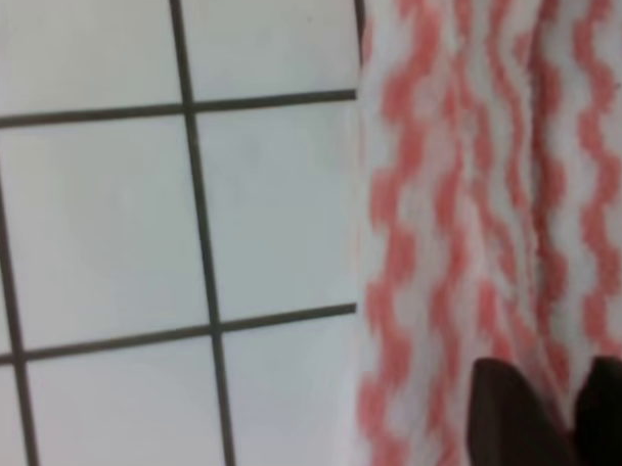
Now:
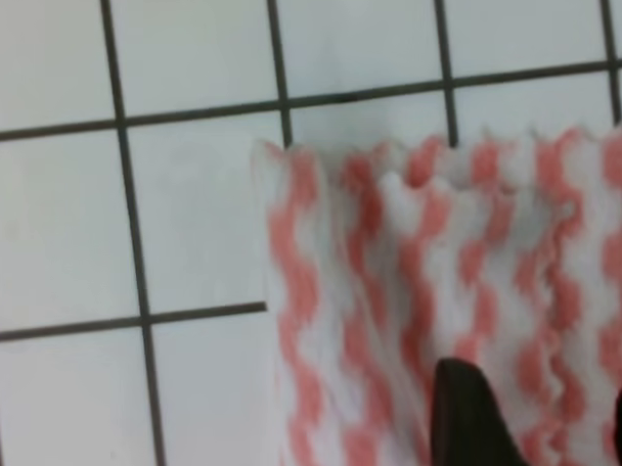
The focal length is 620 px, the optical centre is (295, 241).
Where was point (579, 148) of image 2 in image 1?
out of view
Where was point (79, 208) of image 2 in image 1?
out of view
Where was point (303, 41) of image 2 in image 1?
out of view
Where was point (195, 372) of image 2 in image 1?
out of view
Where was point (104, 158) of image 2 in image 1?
out of view
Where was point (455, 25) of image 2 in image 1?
out of view
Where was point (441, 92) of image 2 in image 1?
out of view
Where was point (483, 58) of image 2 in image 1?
out of view
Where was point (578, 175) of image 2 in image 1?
out of view
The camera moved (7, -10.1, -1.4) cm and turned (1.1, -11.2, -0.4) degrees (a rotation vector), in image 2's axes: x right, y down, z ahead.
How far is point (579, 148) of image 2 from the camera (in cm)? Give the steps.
In image 1: out of view, so can't triangulate
Depth by eye ≈ 14.9 cm
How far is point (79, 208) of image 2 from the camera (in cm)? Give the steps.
In image 1: out of view, so can't triangulate
Depth by eye ≈ 15.1 cm
